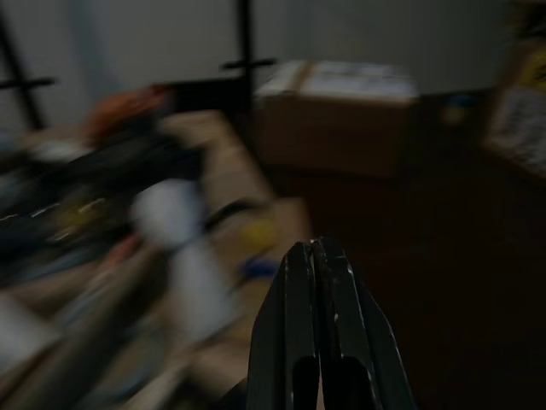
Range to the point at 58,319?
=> The point at 58,319 is at a depth of 248 millimeters.
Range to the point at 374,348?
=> The point at 374,348 is at a depth of 69 millimeters.
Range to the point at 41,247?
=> The point at 41,247 is at a depth of 296 millimeters.
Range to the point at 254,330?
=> The point at 254,330 is at a depth of 74 millimeters.
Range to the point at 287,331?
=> The point at 287,331 is at a depth of 70 millimeters.
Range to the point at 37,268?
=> The point at 37,268 is at a depth of 285 millimeters.
